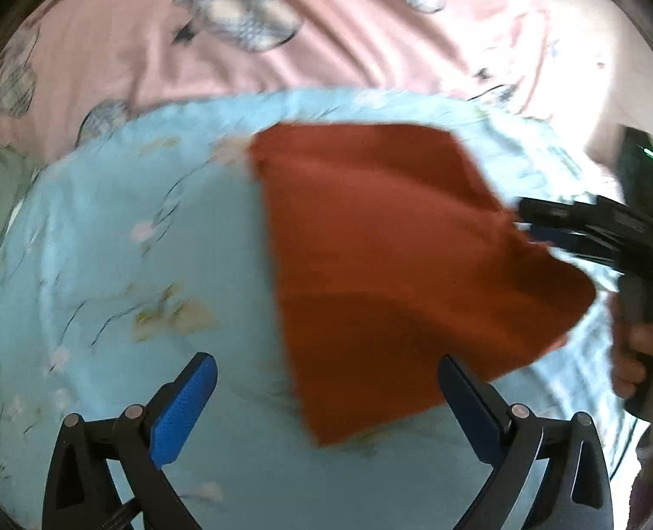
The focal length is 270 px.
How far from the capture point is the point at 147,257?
0.213m

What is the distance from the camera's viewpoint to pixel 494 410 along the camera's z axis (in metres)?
0.061

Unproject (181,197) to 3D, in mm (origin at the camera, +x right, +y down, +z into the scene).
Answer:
(-158, -75, 255)

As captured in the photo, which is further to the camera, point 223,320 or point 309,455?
point 223,320

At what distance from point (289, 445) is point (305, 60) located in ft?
1.610

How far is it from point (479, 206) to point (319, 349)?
0.204m

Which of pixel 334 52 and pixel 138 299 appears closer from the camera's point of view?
pixel 138 299

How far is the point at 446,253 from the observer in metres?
0.198

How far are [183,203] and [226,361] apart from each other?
0.176 meters

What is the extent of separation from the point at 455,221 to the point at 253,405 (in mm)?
221

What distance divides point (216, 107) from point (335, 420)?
16.93 inches

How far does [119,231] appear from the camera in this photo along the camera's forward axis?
224 millimetres

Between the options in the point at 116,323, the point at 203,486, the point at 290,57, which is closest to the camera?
the point at 203,486

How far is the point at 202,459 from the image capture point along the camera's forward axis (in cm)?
12.9

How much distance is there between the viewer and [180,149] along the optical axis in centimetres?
29.8

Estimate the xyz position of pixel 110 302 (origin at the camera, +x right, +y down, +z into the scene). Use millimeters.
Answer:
(-199, 32, 184)

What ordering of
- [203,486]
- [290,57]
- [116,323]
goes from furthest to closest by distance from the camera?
[290,57] → [116,323] → [203,486]

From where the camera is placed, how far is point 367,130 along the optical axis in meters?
0.286

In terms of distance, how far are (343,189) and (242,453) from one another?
0.743 ft

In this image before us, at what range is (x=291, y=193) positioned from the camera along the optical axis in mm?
230

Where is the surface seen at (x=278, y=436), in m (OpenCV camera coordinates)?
(-0.032, 0.112, 0.146)

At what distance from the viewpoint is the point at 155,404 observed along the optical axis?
63mm
